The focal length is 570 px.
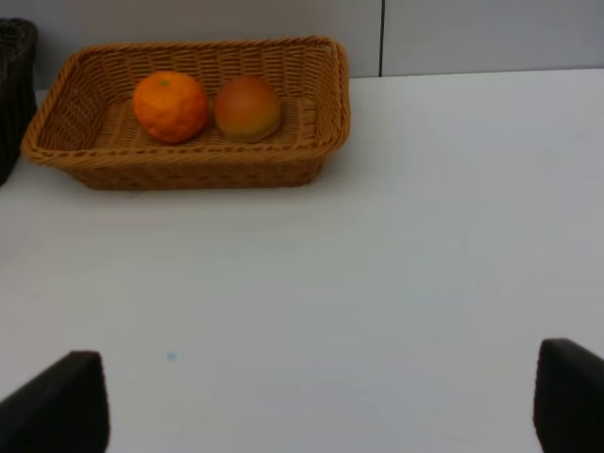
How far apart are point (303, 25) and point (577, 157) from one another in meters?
0.32

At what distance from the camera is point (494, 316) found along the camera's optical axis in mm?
445

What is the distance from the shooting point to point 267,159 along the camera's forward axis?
1.619 feet

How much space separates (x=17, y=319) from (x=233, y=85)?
0.29m

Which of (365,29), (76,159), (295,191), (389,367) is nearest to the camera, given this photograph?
(389,367)

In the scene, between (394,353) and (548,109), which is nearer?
(394,353)

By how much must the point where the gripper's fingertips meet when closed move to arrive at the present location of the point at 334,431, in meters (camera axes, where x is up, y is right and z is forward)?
(-0.106, 0.019, 0.271)

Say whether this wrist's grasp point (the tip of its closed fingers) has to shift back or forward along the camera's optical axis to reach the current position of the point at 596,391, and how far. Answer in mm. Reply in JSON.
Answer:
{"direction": "back", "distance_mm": 24}

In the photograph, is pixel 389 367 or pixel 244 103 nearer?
pixel 389 367

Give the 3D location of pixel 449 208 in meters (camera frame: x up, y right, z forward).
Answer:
(0.021, 0.139, 0.529)

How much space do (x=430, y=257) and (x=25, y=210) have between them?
0.39 m

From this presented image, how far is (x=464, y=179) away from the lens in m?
0.55

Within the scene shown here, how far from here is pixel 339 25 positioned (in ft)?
2.09

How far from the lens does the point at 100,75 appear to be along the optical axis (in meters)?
0.64

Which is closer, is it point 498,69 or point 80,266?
point 80,266

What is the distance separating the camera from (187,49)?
0.63 metres

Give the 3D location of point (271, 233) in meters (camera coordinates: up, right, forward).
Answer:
(-0.002, -0.027, 0.522)

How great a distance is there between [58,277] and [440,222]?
0.34 m

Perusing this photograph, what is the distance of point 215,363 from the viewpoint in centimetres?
43.3

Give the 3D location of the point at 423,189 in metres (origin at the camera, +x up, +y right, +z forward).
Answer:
(0.040, 0.119, 0.548)

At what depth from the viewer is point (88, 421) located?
11.0 cm

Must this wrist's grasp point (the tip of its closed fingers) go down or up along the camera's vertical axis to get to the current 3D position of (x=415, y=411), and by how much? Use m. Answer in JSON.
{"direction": "down", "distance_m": 0.094}

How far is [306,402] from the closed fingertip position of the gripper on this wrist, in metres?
0.30

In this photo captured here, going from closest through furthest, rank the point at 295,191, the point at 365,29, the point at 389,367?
the point at 389,367
the point at 295,191
the point at 365,29

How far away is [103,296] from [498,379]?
0.32m

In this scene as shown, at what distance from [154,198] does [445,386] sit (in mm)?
327

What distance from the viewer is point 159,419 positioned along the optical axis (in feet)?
1.33
